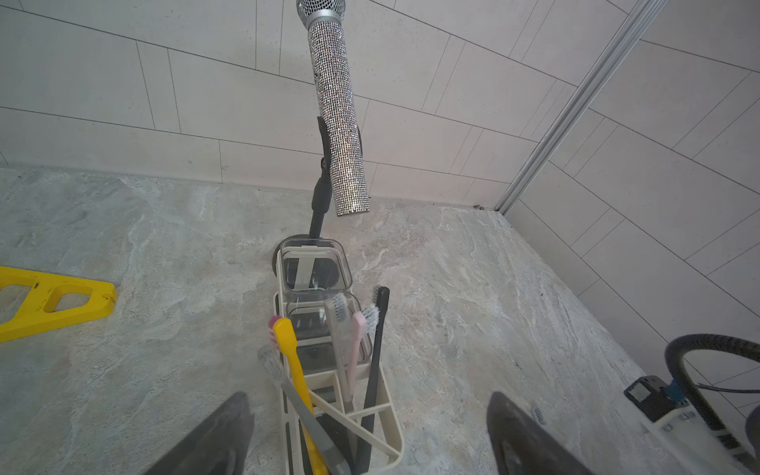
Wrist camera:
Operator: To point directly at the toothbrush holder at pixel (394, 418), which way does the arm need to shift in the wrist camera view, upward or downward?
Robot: Down
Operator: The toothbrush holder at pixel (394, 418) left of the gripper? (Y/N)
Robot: N
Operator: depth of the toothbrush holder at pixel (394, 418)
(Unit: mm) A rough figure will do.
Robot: 209 millimetres
